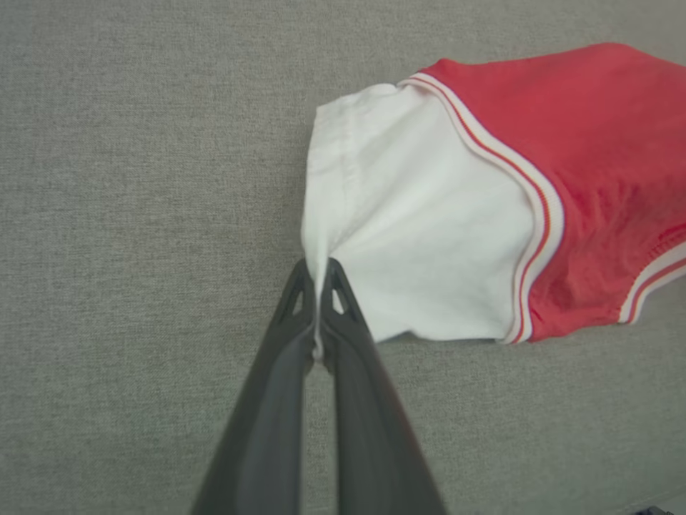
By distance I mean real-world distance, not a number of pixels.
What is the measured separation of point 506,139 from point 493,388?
0.128 metres

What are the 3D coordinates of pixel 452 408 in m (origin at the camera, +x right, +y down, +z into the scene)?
(0.053, 0.073, 0.178)

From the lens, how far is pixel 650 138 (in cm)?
20.8

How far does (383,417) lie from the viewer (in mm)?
63

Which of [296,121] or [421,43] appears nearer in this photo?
[296,121]

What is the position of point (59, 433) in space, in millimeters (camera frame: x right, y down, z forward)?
(-117, 73, 130)

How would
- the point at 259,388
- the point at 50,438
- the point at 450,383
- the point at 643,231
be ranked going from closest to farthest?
the point at 259,388
the point at 50,438
the point at 450,383
the point at 643,231

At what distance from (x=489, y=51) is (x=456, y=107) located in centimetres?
9.2

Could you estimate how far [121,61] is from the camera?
16.9 centimetres

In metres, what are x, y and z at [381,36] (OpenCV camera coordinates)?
(0.024, -0.140, 0.217)

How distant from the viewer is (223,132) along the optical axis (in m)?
0.173

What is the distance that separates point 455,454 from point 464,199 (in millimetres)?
122

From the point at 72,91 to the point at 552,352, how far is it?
0.942 ft

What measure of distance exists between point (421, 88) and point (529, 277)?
108 millimetres

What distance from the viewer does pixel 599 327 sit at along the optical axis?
0.209 meters

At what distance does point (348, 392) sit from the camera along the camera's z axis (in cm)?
6.8

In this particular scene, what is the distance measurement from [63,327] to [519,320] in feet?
0.695

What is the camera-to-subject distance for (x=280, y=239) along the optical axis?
16.9cm

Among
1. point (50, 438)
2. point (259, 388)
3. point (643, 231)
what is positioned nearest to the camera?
point (259, 388)

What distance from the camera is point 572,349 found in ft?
0.662

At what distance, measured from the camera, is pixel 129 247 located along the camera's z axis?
0.150 m

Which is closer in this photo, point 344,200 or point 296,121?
point 344,200

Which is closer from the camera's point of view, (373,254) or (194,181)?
(373,254)
